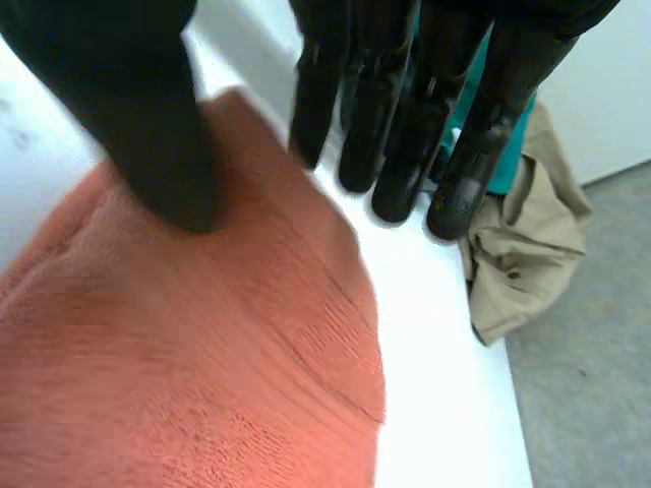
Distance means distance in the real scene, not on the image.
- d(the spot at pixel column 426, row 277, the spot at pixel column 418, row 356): 11.8 centimeters
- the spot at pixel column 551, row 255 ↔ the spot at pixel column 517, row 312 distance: 10.1 centimeters
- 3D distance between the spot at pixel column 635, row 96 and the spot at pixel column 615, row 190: 17.1 centimeters
